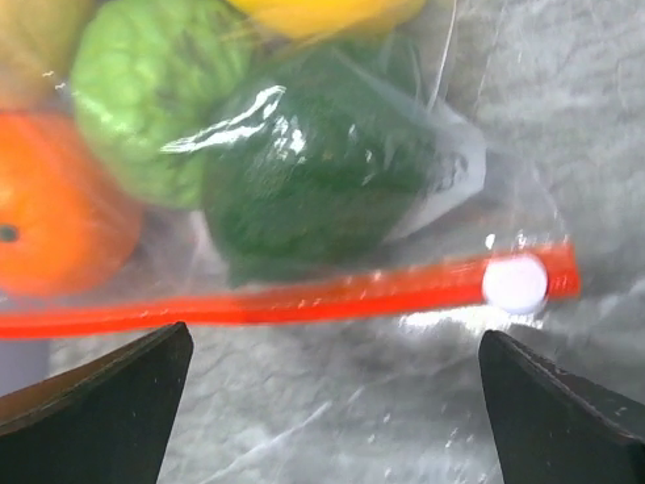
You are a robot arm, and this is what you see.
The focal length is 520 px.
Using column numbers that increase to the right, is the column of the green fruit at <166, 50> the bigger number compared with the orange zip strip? No
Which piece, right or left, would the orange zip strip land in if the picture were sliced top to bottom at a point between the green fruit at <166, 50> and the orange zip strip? Right
